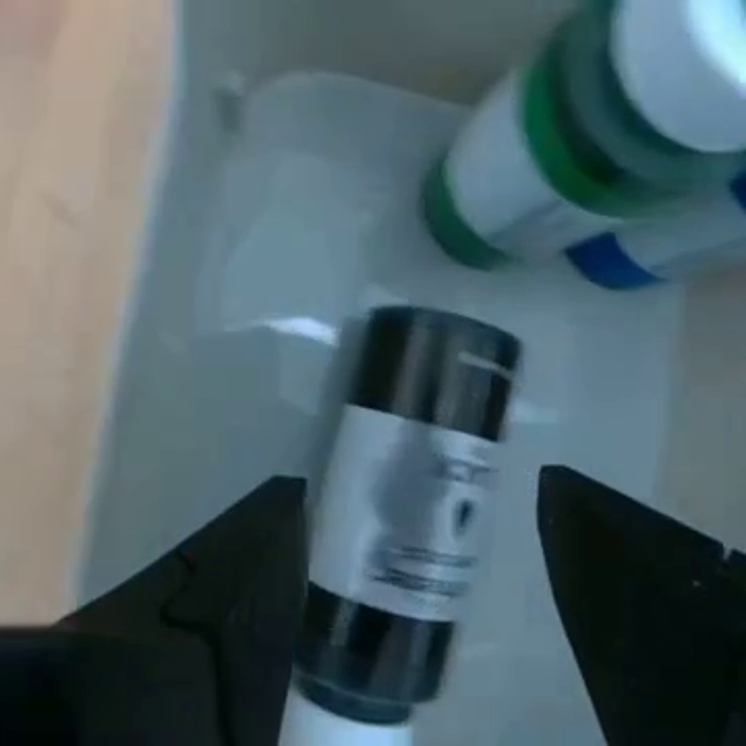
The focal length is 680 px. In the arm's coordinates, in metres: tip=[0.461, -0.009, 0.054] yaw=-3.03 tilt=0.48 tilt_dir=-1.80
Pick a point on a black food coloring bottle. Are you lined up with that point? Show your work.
Black food coloring bottle: at (419, 508)
Spot straight below the gripper: (407, 485)
Error right in the image ≈ 0.003 m
Error up in the image ≈ -0.004 m
Image right, in the arm's axes = (cos(yaw), sin(yaw)) = (cos(-3.03), sin(-3.03)) = (-0.994, -0.111)
Image up, in the arm's axes = (-sin(yaw), cos(yaw)) = (0.111, -0.994)
Move = error right × image right + error up × image up = 0.003 × (-0.994, -0.111) + (-0.004) × (0.111, -0.994) = (-0.003, 0.004) m
New position = tip + move = (0.461, -0.009) + (-0.003, 0.004) = (0.458, -0.005) m
Length of the move = √((-0.003)² + 0.004²) = 0.005 m
Lined up (within 0.02 m)? 0.005 < 0.02, so yes
